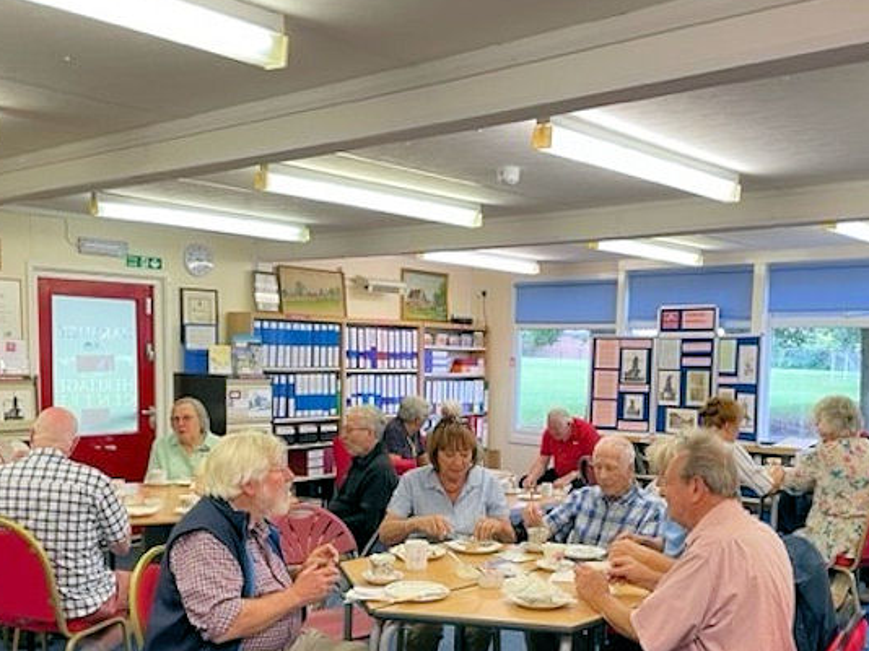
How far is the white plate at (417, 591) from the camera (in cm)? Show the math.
Edge pixels: (384, 592), (450, 590)
Real span ~ 20.7 cm
Span in pixels = sqrt((450 - 384)**2 + (592 - 590)**2) = 66 px
Focal length ~ 930 px
Distance from the camera = focal length * real span / span in pixels = 930 * 20.7 / 66 = 291.7 cm
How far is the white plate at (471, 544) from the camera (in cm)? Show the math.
Edge pixels: (446, 545), (503, 545)
Real span ~ 22.4 cm
Span in pixels = 503 - 446 = 57 px
Distance from the camera = focal length * real span / span in pixels = 930 * 22.4 / 57 = 365.5 cm
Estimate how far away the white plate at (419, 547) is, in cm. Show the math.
Edge pixels: (390, 553), (442, 544)
Real span ~ 19.6 cm
Span in pixels = sqrt((442 - 390)**2 + (553 - 544)**2) = 53 px
Distance from the camera = focal length * real span / span in pixels = 930 * 19.6 / 53 = 343.9 cm
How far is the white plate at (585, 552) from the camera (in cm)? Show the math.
Edge pixels: (563, 553), (606, 553)
Real span ~ 16.3 cm
Span in pixels = 606 - 563 = 43 px
Distance from the camera = focal length * real span / span in pixels = 930 * 16.3 / 43 = 352.5 cm
